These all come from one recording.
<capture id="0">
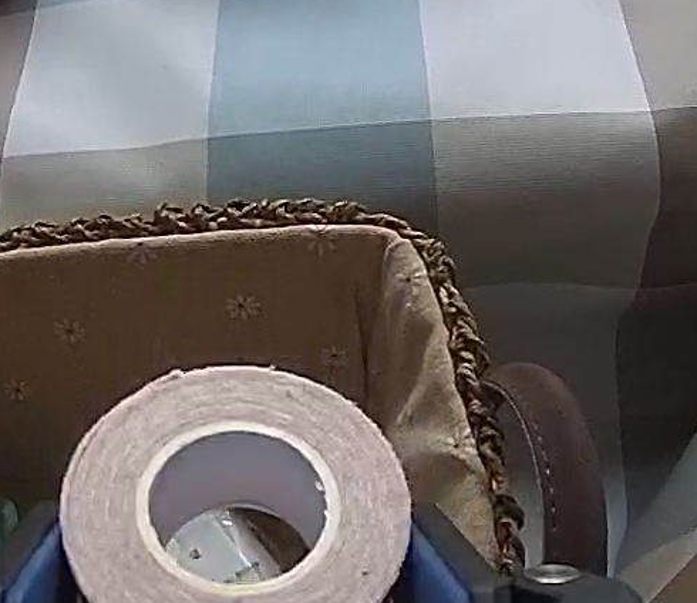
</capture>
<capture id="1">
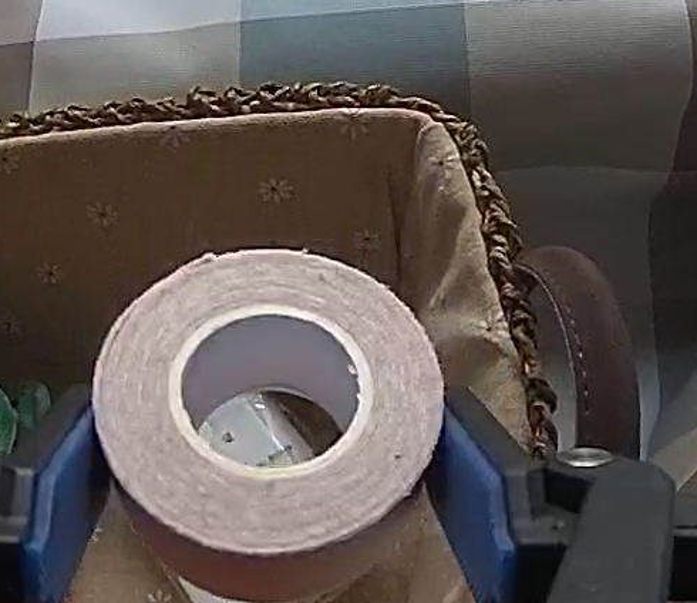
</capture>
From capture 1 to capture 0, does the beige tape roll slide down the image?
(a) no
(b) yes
b
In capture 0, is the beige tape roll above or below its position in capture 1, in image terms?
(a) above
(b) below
b
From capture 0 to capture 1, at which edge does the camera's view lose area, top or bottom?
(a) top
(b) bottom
a
